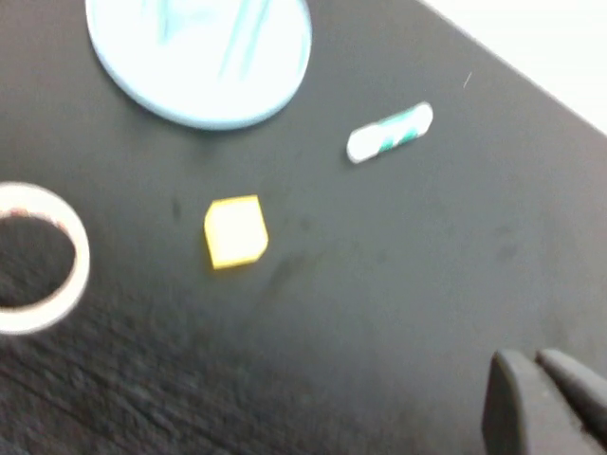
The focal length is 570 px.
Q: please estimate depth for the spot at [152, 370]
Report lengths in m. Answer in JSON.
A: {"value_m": 0.401}
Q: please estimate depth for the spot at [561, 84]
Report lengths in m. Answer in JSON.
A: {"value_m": 0.625}
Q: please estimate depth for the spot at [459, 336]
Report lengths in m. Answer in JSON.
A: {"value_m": 0.492}
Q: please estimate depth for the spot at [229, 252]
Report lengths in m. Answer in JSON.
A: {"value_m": 0.414}
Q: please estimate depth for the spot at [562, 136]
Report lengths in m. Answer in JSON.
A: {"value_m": 0.609}
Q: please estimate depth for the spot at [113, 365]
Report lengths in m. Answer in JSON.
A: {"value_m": 0.395}
